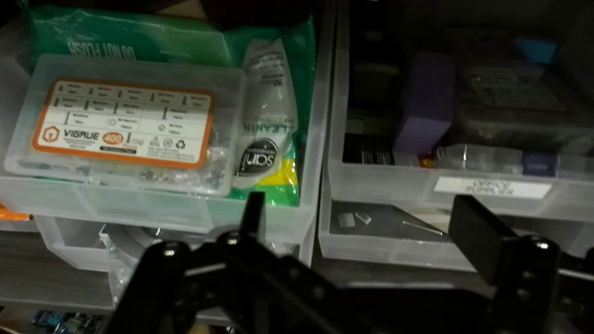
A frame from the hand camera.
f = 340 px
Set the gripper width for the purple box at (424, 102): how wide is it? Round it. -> 2 inches, roughly.
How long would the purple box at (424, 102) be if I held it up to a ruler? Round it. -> My estimate is 4 inches.
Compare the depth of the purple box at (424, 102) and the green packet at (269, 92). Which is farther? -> I'd go with the purple box.
